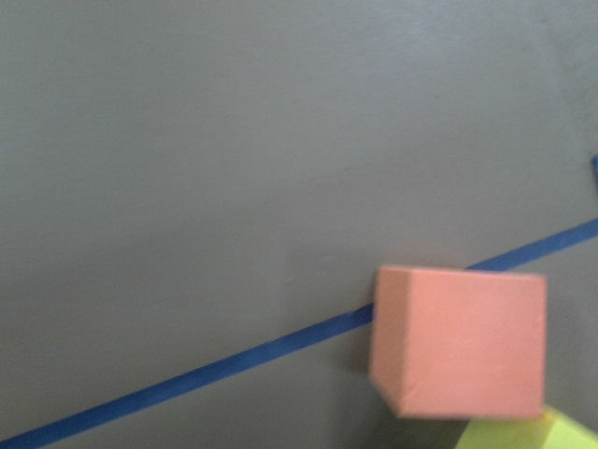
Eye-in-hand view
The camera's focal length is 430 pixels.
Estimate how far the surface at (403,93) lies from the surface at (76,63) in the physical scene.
The segment joining the surface at (76,63) and the surface at (403,93) has a length of 19.5 cm.

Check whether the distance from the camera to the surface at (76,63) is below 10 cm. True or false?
false

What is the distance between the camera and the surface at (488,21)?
In camera coordinates, the surface at (488,21) has a depth of 27.5 cm.

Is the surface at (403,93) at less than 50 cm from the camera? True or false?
true

